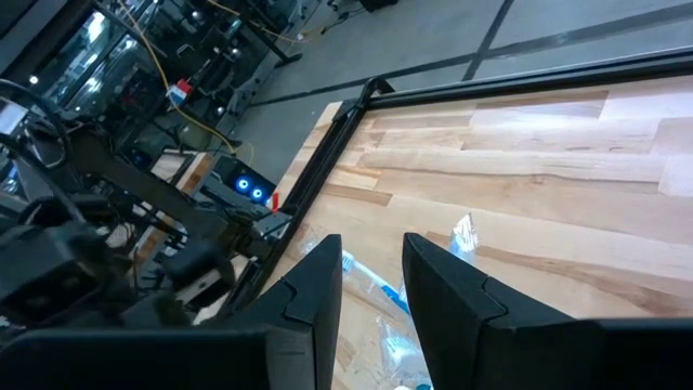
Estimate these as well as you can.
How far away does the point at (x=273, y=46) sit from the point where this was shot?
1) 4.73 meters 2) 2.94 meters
1
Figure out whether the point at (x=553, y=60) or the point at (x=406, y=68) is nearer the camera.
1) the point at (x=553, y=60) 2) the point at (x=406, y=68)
1
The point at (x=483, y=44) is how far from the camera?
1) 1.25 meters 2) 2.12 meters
2
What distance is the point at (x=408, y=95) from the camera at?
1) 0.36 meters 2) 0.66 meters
2
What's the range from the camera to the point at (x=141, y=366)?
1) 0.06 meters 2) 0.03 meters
2
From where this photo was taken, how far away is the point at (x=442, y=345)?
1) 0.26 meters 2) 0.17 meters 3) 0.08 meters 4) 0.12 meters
3
